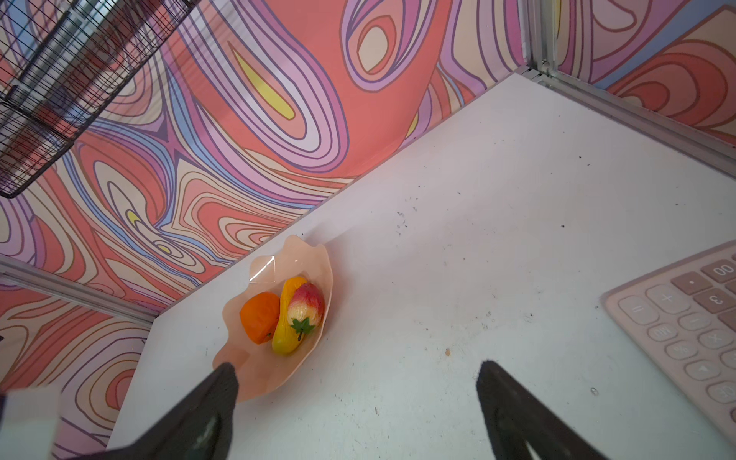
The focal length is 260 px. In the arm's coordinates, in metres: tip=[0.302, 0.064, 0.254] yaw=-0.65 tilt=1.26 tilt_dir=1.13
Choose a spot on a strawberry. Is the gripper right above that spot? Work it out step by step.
Strawberry: at (305, 312)
Where the gripper would land: (487, 435)
Gap right in the image ≈ -0.194 m
Gap up in the image ≈ 0.141 m
Image right, in the arm's axes = (cos(yaw), sin(yaw)) = (cos(-0.65), sin(-0.65)) = (0.796, -0.605)
Image up, in the arm's axes = (-sin(yaw), cos(yaw)) = (0.605, 0.796)
Move = gap right × image right + gap up × image up = -0.194 × (0.796, -0.605) + 0.141 × (0.605, 0.796) = (-0.069, 0.230) m
Goal = tip + move = (0.302, 0.064) + (-0.069, 0.230) = (0.233, 0.294) m
Distance to move = √((-0.069)² + 0.230²) = 0.240 m
Lined up (within 0.02 m)? 0.240 ≥ 0.02, so no
